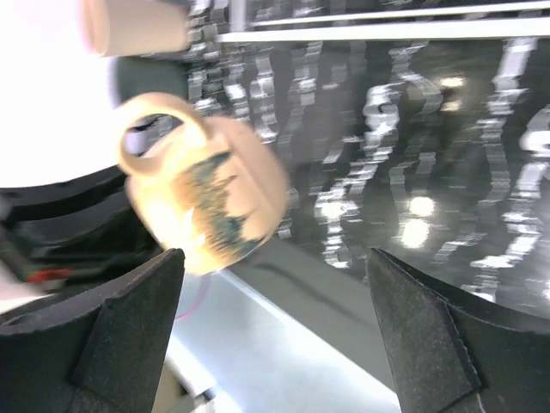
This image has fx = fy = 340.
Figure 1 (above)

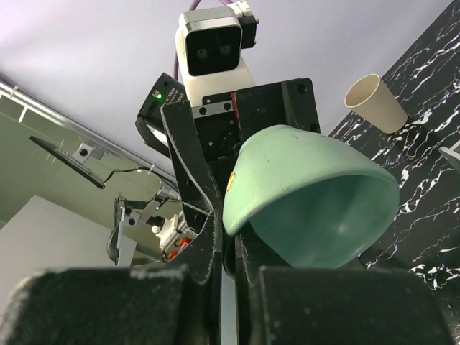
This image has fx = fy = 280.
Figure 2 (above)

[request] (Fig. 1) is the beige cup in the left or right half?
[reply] left
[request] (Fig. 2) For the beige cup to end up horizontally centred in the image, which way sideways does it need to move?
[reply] left
